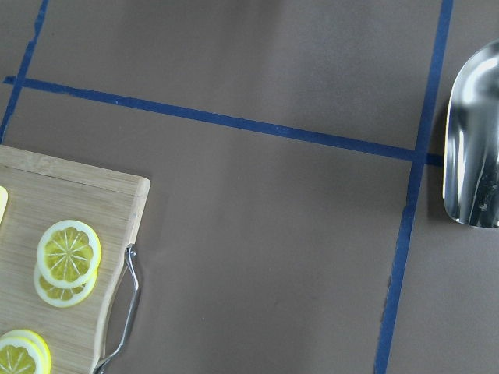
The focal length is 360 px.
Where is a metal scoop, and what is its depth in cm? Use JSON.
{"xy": [472, 149], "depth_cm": 29.4}
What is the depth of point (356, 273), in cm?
31.0
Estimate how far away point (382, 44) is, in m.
0.335
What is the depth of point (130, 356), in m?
0.323
